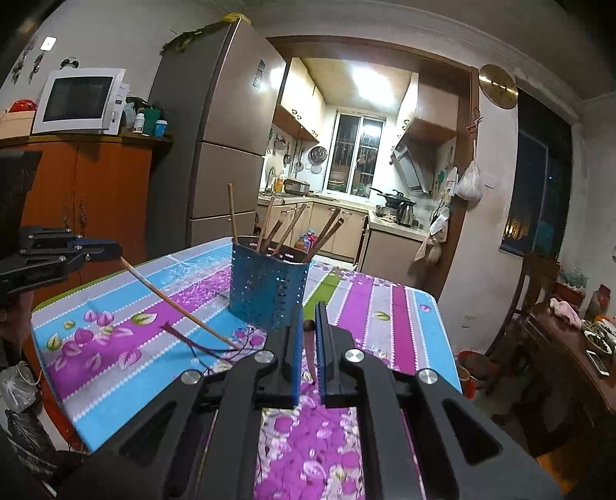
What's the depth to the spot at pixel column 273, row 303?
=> 378 mm or so.
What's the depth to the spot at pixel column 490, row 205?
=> 1179 mm or so.
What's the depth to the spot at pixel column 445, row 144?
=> 1697 mm or so.
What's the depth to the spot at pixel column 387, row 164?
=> 3267 mm or so.
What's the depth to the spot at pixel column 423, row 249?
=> 1486 mm or so.
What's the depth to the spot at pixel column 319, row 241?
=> 353 mm or so.
